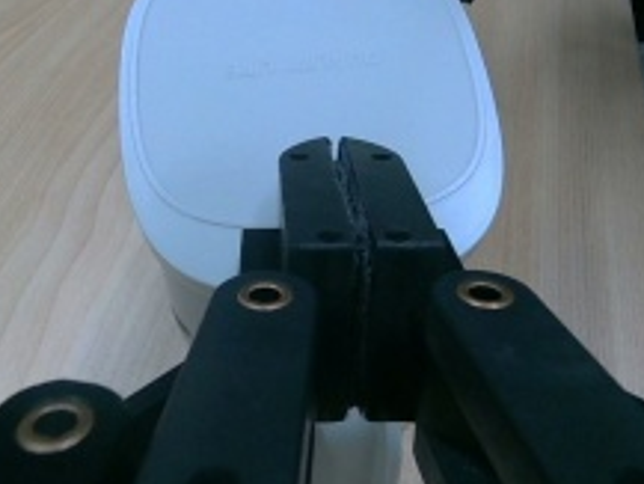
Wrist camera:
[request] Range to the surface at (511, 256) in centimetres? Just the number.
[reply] 26.2
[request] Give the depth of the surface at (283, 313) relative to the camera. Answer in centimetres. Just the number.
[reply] 7.5
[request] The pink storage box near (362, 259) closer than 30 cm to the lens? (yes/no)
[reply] Not in view
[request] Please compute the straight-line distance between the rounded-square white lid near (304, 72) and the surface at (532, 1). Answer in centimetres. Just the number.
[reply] 29.8
